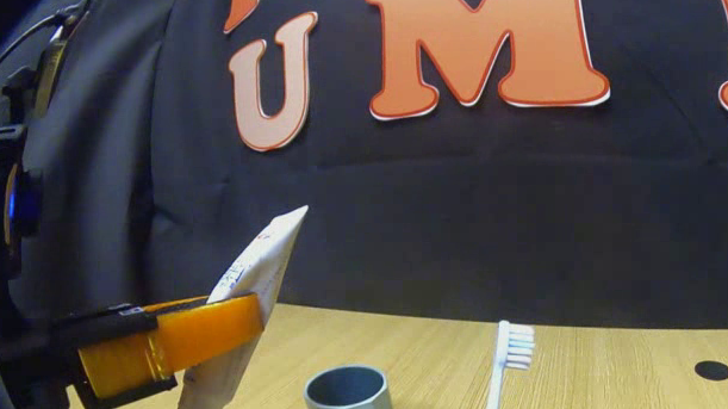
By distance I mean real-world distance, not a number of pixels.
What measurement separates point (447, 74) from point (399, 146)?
5.97 inches

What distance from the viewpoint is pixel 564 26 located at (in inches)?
16.63

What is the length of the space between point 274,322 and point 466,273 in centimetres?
41.2

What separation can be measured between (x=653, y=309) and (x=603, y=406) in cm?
23.7

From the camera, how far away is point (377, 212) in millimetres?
665

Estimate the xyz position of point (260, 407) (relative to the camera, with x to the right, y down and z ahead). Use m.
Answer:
(-0.156, 0.276, 0.415)

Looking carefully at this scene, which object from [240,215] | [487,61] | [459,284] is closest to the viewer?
[487,61]

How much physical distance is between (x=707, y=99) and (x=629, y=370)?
43.0cm

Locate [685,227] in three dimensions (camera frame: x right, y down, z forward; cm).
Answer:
(42.6, 1.1, 37.7)

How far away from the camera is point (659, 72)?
36.0 cm

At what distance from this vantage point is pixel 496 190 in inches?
21.07

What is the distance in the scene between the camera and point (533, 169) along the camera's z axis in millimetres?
496

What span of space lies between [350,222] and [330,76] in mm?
311

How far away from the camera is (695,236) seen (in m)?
0.369

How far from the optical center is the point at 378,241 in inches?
26.72

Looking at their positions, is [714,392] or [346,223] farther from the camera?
[346,223]

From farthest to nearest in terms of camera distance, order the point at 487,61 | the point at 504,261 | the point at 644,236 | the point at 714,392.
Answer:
1. the point at 504,261
2. the point at 487,61
3. the point at 644,236
4. the point at 714,392

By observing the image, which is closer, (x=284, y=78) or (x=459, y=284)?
(x=459, y=284)

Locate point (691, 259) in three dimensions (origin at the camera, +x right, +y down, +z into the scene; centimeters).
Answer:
(44.8, 6.4, 37.6)

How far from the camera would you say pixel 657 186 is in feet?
1.294

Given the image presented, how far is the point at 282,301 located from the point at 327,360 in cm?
37.2

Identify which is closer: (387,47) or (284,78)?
(387,47)

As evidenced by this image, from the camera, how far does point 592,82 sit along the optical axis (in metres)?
0.418
